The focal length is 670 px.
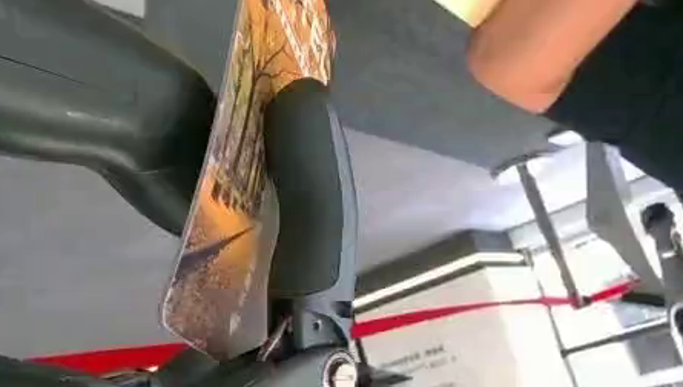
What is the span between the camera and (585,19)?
56.0 cm

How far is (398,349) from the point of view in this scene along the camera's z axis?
18.195ft

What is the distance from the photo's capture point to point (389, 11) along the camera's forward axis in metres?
2.012

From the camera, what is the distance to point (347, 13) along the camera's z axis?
6.410 ft

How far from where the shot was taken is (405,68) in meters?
2.413

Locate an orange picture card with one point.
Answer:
(247, 148)

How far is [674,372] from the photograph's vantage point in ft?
18.158

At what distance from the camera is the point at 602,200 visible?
3.487m

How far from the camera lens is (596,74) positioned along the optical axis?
2.046 feet
